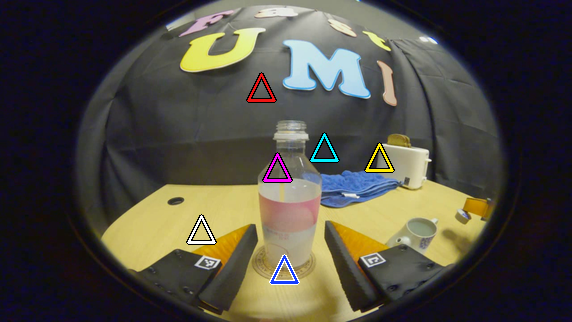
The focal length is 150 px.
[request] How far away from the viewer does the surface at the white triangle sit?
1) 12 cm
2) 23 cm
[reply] 2) 23 cm
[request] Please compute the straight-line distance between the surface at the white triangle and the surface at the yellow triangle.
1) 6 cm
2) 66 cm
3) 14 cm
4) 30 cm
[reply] 2) 66 cm
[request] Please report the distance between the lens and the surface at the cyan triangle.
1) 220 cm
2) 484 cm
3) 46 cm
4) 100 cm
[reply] 3) 46 cm
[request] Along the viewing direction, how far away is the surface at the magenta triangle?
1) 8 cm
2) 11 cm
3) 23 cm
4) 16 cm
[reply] 2) 11 cm
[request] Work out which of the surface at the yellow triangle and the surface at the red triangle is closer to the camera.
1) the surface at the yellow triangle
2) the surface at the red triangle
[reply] 2) the surface at the red triangle
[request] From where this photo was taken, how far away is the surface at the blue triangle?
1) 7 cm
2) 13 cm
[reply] 2) 13 cm
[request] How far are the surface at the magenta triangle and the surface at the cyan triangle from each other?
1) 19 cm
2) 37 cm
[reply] 2) 37 cm
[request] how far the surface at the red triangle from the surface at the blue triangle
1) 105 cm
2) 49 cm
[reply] 2) 49 cm
